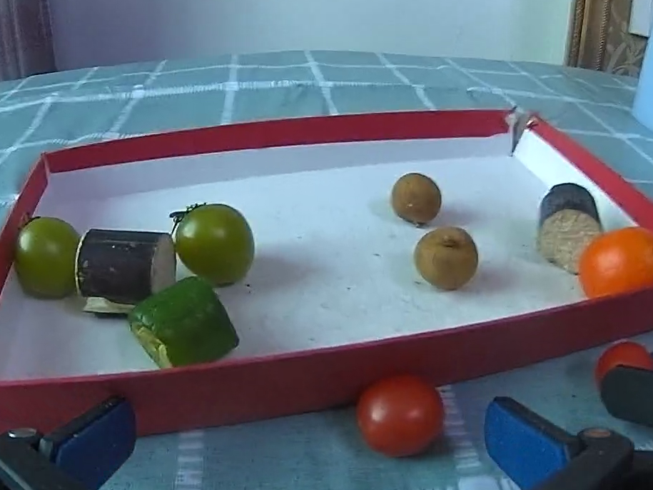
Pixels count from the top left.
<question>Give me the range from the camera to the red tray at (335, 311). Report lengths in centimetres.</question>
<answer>approx. 22.1 centimetres</answer>
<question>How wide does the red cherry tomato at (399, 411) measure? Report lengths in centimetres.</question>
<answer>approx. 2.7 centimetres</answer>
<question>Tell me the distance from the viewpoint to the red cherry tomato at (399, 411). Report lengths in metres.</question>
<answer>approx. 0.156 metres</answer>
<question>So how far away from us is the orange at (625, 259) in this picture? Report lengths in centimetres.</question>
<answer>approx. 19.8 centimetres</answer>
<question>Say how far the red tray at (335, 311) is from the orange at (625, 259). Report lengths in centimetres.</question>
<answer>approx. 12.8 centimetres</answer>
